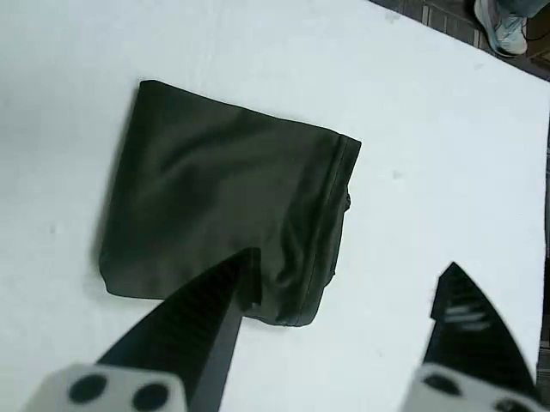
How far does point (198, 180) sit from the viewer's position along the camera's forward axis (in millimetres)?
268

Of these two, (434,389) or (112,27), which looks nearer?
(434,389)

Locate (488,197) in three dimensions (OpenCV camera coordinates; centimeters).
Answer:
(20.4, -0.8, 38.8)

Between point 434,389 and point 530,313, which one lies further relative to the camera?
point 530,313

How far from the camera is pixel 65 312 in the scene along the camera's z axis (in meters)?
0.254

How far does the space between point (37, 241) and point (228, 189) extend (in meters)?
0.127

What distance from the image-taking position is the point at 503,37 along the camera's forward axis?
1.407 metres

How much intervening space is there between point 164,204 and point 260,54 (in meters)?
0.149

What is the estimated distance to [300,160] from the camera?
0.297 meters

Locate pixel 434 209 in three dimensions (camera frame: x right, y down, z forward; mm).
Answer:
(141, 3, 364)

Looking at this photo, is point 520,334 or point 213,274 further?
point 520,334

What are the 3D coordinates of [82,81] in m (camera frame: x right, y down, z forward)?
(-0.140, -0.087, 0.270)

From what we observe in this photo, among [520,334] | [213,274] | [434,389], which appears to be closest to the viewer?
[434,389]

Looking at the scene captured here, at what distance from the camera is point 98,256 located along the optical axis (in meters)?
0.264

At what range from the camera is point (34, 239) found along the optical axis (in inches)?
9.91

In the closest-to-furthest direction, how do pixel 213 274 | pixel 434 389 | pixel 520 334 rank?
pixel 434 389 → pixel 213 274 → pixel 520 334

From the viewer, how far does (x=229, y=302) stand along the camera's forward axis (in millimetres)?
107

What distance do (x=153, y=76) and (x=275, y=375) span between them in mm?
243

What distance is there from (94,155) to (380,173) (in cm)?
23.1

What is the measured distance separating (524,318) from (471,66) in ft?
0.853

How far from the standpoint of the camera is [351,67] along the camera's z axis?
1.136ft

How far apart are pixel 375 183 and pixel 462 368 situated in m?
0.272

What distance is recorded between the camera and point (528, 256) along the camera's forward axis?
0.400 meters
